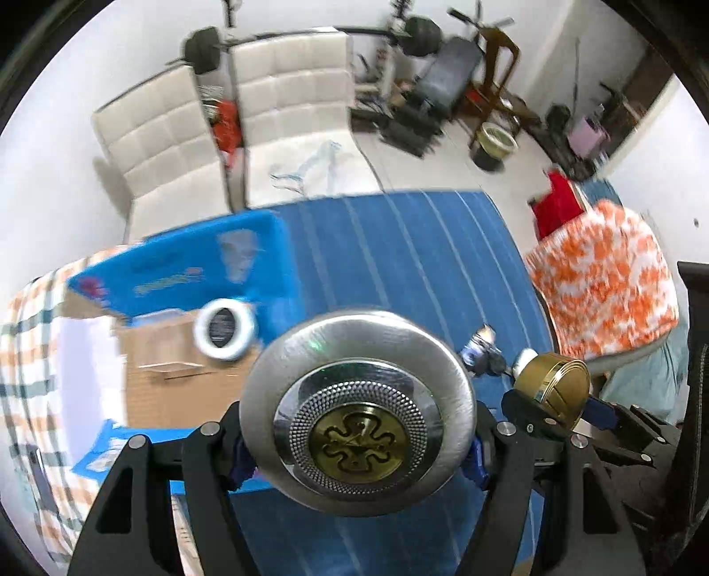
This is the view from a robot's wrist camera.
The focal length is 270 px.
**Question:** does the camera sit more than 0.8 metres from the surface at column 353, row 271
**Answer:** no

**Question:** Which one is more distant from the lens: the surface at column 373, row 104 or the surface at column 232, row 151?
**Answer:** surface at column 373, row 104

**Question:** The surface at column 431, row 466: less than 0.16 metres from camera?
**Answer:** yes

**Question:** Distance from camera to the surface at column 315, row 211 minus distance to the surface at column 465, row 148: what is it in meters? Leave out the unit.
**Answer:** -1.232

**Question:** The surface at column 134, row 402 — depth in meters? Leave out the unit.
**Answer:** 0.270

